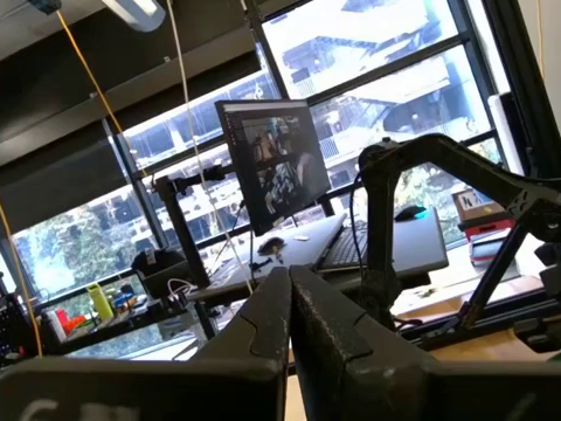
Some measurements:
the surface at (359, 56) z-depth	356cm
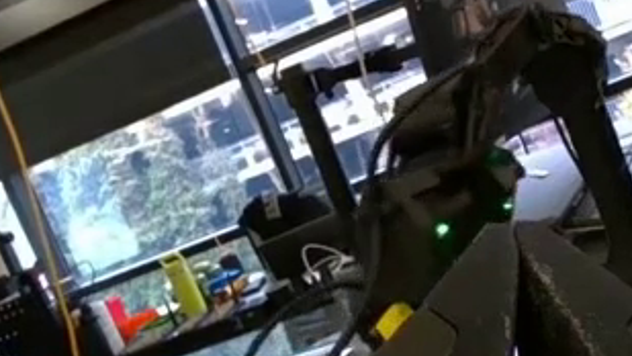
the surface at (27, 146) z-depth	400cm
